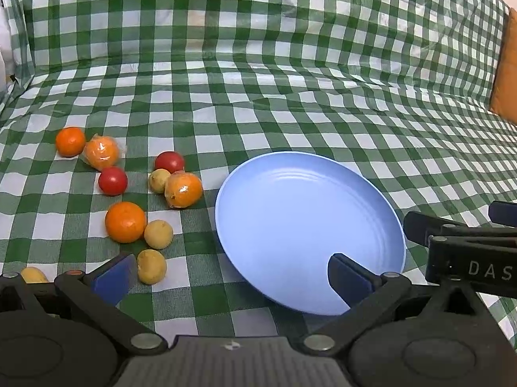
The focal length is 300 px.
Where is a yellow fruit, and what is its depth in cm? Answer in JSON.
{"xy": [151, 262], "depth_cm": 22.8}
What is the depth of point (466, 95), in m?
0.72
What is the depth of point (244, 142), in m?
0.38
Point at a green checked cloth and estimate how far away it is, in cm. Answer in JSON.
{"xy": [219, 43], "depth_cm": 53.4}
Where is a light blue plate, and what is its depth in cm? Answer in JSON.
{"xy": [289, 210], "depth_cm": 31.1}
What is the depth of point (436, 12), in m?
0.55
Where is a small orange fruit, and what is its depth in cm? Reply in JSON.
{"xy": [124, 221], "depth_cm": 24.7}
